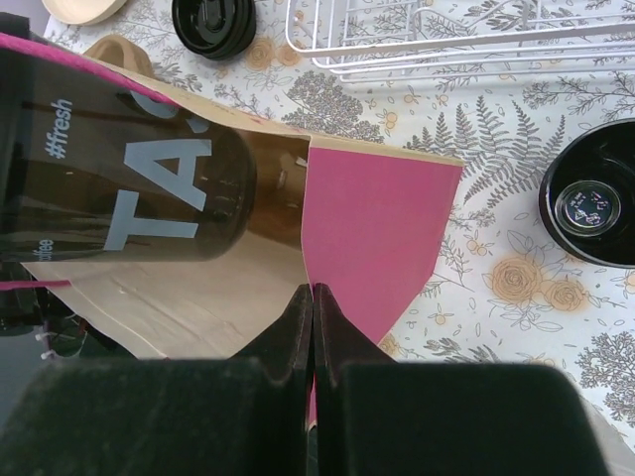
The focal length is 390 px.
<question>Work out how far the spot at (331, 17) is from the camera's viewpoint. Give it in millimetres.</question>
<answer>About 418 mm.</answer>
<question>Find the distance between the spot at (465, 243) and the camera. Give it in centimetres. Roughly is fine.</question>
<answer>About 37 cm.</answer>
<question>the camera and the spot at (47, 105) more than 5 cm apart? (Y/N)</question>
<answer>Y.</answer>
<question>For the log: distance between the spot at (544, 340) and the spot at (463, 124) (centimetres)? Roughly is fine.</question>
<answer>About 21 cm.</answer>
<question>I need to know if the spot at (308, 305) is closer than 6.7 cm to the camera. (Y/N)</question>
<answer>N.</answer>
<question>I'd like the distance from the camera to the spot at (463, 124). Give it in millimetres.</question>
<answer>About 370 mm.</answer>
